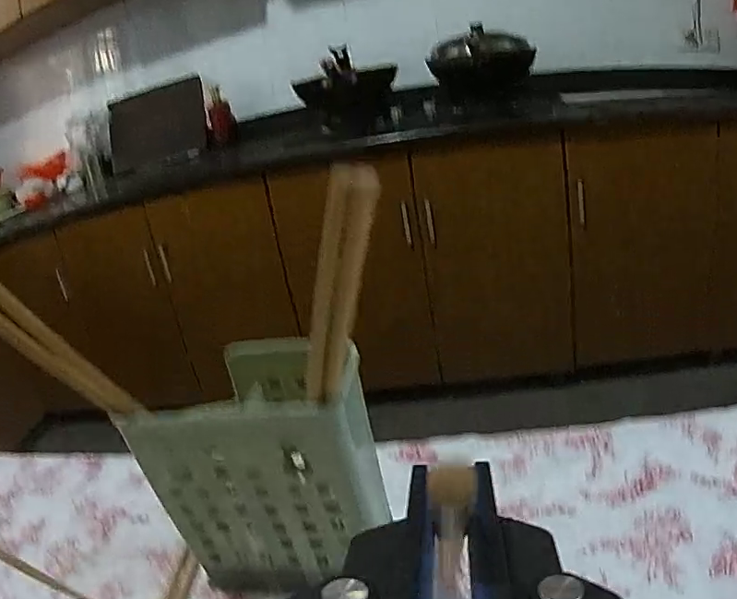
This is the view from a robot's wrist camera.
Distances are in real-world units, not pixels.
### What is the direct line distance between the point at x=196, y=370 and the point at x=156, y=288?
Looks like 0.29 m.

### Give me the depth of the point at x=374, y=155.
1.39 m from the camera.

### what depth is the point at x=108, y=55 at
Depth: 1.95 m.

### What's the camera depth reading for the point at x=574, y=354?
I'd say 1.51 m.

### Given 3 m, is the point at x=284, y=75 nearer the camera than that?
yes

### Compute the depth of the point at x=196, y=370 in camera coordinates.
1.71 m from the camera.

### Tell me the distance from the camera to the point at x=156, y=288.
I'd say 1.62 m.

### Tell me how far into the scene the point at x=604, y=162 sits, measured from the camera.
Around 1.29 m.

